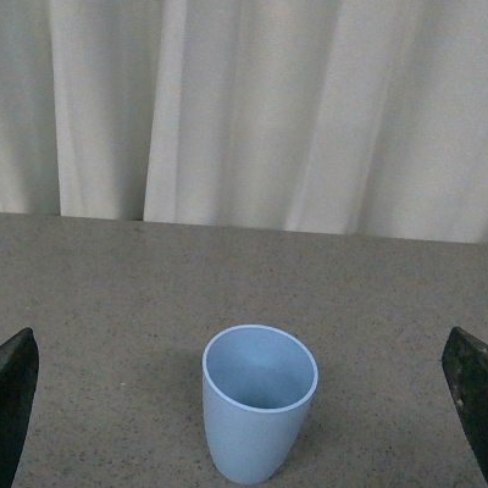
On the wrist camera, does the arm need to shift up or down to be pointed dead at the blue cup? Tell me briefly. Answer: Go down.
Work out how far left or right the blue cup is from the claw. No need to be exact. Tell me briefly. Answer: 45 mm to the right, approximately.
Ignoring left-right and up-down, how far ahead of the fingers along the gripper's axis is the blue cup? No need to be exact. Tell me briefly. Answer: Around 200 mm to go.
